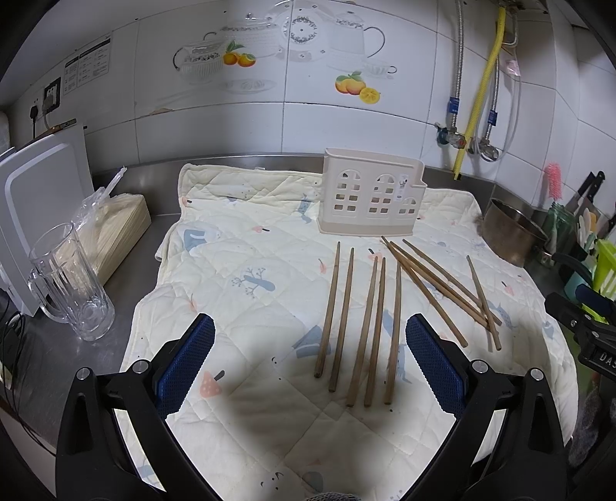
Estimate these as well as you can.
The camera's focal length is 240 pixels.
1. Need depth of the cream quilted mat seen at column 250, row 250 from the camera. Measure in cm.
36.2cm.
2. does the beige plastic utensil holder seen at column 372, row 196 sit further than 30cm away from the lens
Yes.
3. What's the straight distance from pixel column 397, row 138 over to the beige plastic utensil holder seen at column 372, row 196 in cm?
20.8cm.
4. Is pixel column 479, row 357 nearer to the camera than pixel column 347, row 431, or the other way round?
Pixel column 347, row 431.
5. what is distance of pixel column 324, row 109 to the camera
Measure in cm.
42.1cm.
